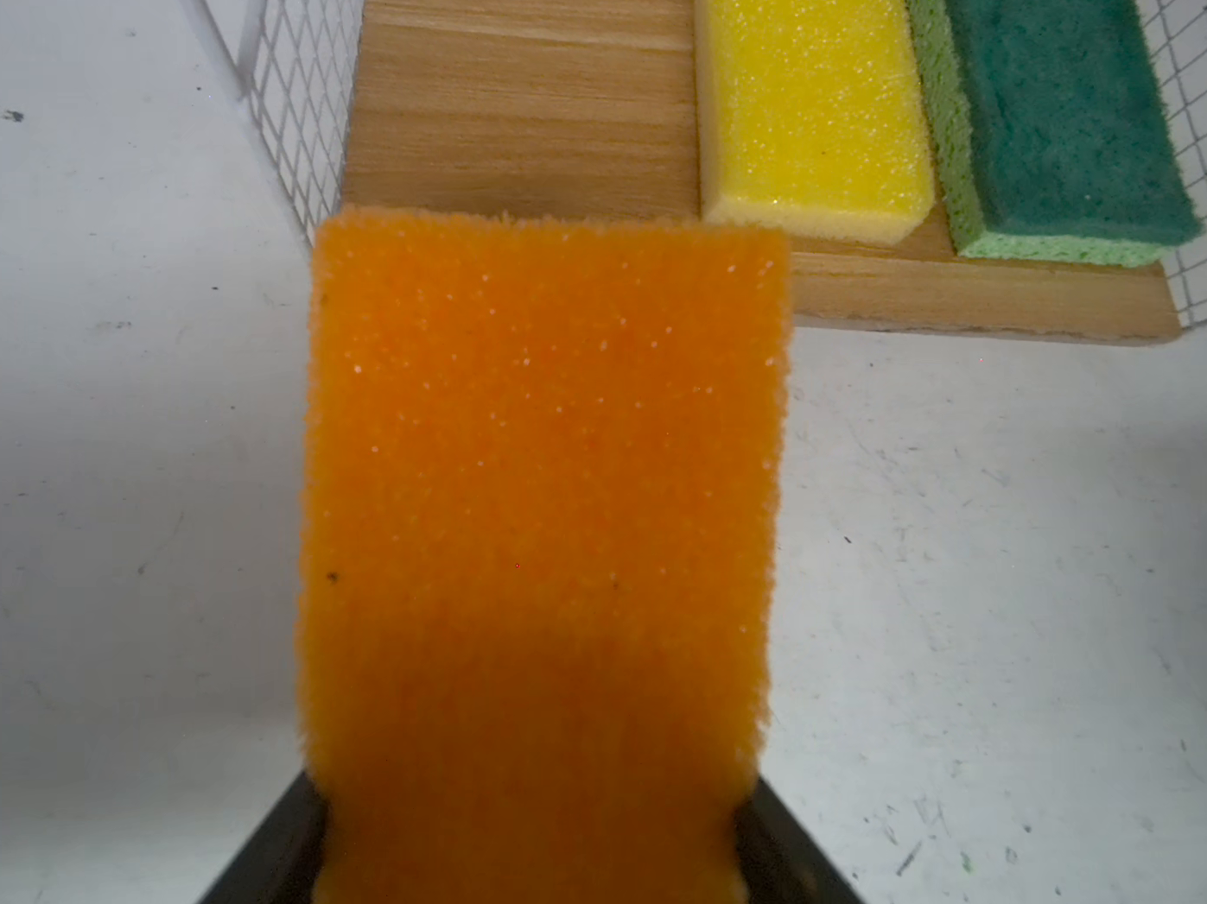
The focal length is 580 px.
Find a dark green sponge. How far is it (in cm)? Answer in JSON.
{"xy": [1061, 85], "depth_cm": 19.9}
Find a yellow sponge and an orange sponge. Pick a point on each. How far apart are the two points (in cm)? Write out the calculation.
Yellow sponge: at (811, 77), depth ≈ 19.1 cm
Orange sponge: at (541, 505), depth ≈ 8.0 cm
Difference in the image plane ≈ 15.0 cm
Depth difference = 19.1 - 8.0 = 11.1 cm
Straight-line distance = √(difference in the image plane² + depth difference²) = √(15.0² + 11.1²) = 18.7 cm
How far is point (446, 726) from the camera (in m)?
0.08
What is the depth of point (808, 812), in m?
0.17
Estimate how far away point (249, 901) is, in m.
0.06
